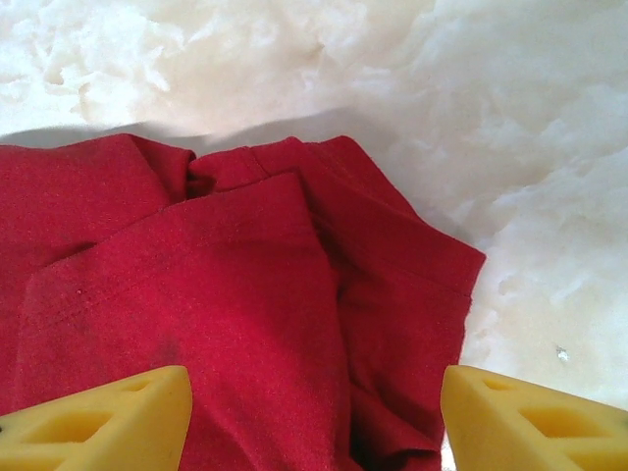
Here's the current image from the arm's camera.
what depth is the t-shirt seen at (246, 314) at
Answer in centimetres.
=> 15.0 cm
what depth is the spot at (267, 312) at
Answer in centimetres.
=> 15.0 cm
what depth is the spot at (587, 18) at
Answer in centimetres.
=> 16.4 cm
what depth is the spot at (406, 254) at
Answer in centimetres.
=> 15.8 cm
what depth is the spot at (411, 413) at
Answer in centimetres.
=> 15.3 cm
